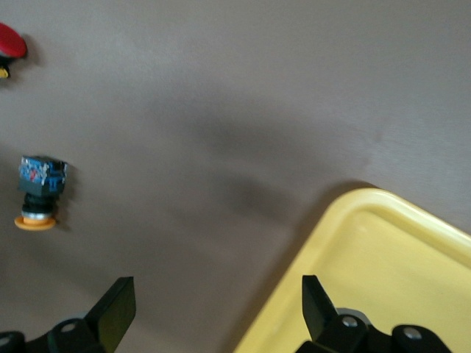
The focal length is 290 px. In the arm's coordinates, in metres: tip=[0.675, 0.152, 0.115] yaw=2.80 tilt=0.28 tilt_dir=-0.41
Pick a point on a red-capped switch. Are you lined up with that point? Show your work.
Red-capped switch: at (13, 43)
Where the gripper would land: (258, 227)
Error right in the picture ≈ -0.267 m
Error up in the picture ≈ 0.196 m
Picture right, in the arm's axes = (cos(yaw), sin(yaw)) = (cos(2.80), sin(2.80)) = (-0.942, 0.335)
Picture up, in the arm's axes = (-sin(yaw), cos(yaw)) = (-0.335, -0.942)
Move = error right × picture right + error up × picture up = -0.267 × (-0.942, 0.335) + 0.196 × (-0.335, -0.942) = (0.186, -0.274) m
Target = tip + move = (0.675, 0.152) + (0.186, -0.274) = (0.861, -0.122) m
Distance to move = √(0.186² + (-0.274)²) = 0.331 m
Lined up (within 0.02 m)? 0.331 ≥ 0.02, so no
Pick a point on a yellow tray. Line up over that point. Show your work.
Yellow tray: at (388, 261)
Where the gripper would land: (258, 227)
Error right in the picture ≈ 0.115 m
Error up in the picture ≈ -0.024 m
Picture right, in the arm's axes = (cos(yaw), sin(yaw)) = (cos(2.80), sin(2.80)) = (-0.942, 0.335)
Picture up, in the arm's axes = (-sin(yaw), cos(yaw)) = (-0.335, -0.942)
Move = error right × picture right + error up × picture up = 0.115 × (-0.942, 0.335) + (-0.024) × (-0.335, -0.942) = (-0.100, 0.061) m
Target = tip + move = (0.675, 0.152) + (-0.100, 0.061) = (0.575, 0.213) m
Distance to move = √((-0.100)² + 0.061²) = 0.117 m
Lined up before the move (within 0.02 m)? 0.117 ≥ 0.02, so no
